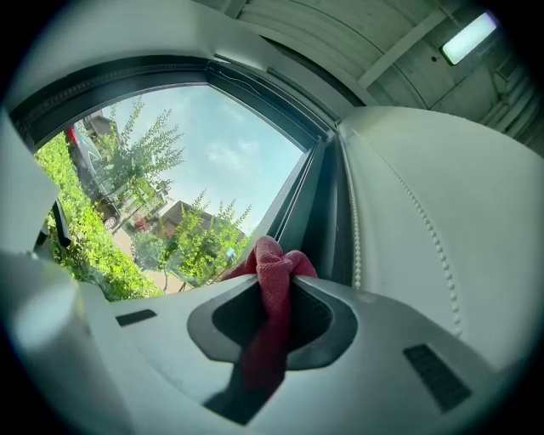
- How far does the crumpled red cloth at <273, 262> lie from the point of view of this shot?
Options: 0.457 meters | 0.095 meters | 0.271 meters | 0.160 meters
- 0.095 meters
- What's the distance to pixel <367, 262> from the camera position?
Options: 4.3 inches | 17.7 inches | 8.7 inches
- 4.3 inches
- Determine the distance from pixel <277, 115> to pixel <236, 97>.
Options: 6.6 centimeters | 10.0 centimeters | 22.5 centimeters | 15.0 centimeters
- 22.5 centimeters
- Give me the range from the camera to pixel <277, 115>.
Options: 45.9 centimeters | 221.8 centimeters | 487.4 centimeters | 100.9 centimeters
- 45.9 centimeters
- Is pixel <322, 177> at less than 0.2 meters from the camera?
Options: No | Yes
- No
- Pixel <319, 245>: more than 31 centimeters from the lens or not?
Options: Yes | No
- No
